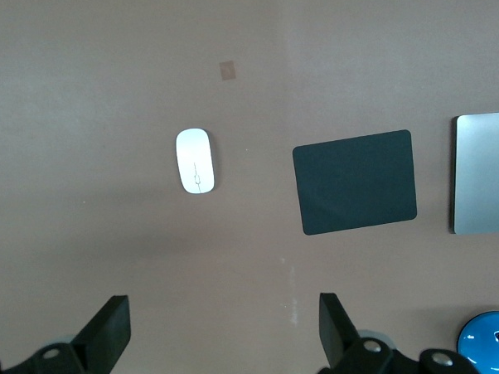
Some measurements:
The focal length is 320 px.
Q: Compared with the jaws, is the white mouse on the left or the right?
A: left
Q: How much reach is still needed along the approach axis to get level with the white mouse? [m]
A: 0.403
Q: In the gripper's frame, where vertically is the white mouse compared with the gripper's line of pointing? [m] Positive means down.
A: -0.083
